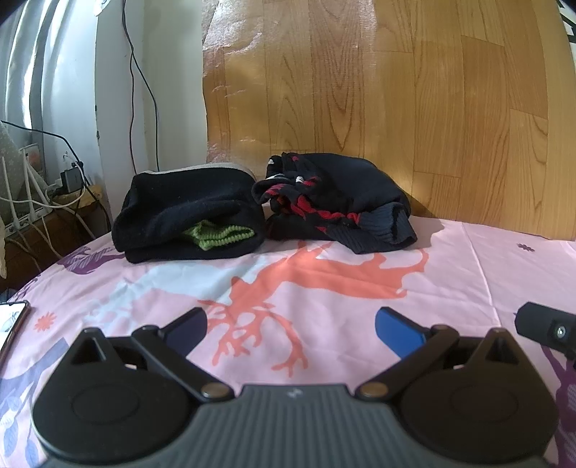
Where in the image can you see the pink sheet? Answer NOT_FOUND if you can't see it.
(324, 298)
How far does the wood-grain board at (378, 90) lie from the point of view of this shot in millimeters? Answer NOT_FOUND if you can't see it.
383 millimetres.
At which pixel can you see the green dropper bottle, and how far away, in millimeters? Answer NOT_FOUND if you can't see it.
NOT_FOUND
Does the photo show a green knit cuff?
Yes.
